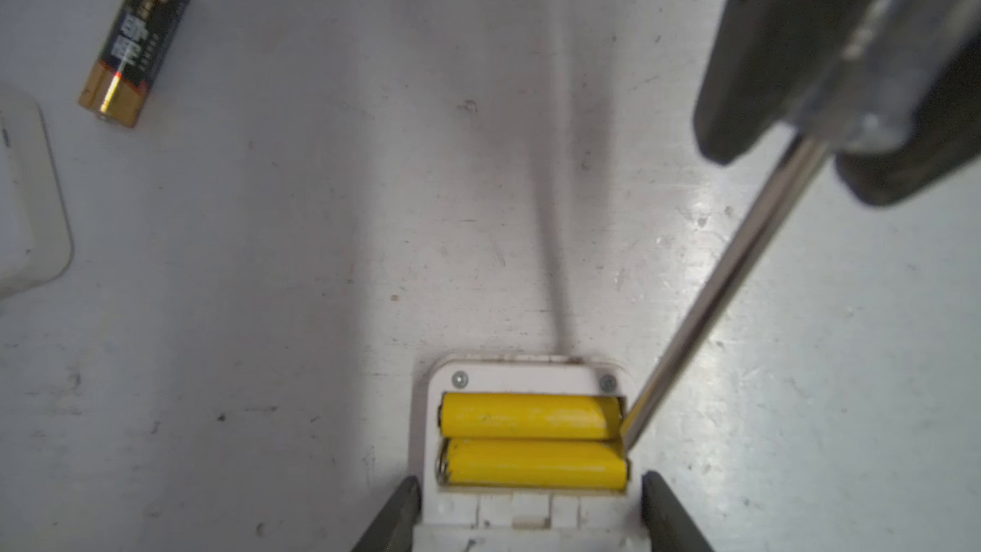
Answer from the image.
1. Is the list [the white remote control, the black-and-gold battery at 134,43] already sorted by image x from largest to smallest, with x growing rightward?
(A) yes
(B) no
A
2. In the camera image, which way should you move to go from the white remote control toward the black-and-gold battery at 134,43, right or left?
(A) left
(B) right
A
